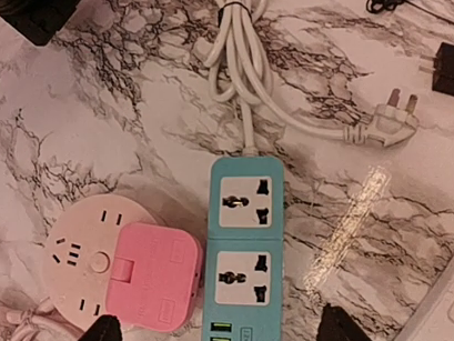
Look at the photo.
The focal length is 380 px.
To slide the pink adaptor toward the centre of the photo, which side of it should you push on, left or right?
Left.
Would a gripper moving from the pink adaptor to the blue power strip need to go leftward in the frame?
No.
